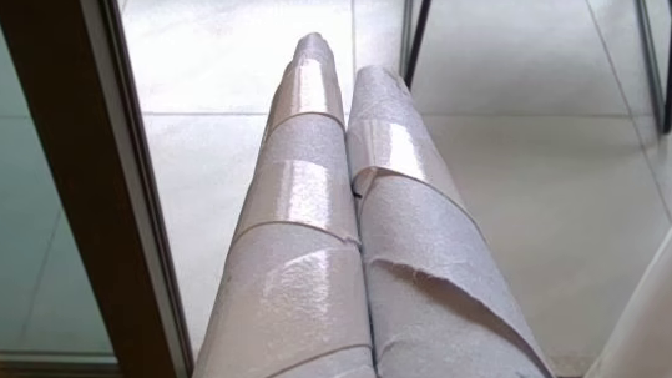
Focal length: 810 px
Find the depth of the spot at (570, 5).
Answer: 6.7 feet
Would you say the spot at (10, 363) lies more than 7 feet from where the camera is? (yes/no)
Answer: no
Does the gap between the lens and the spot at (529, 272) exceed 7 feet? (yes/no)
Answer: no
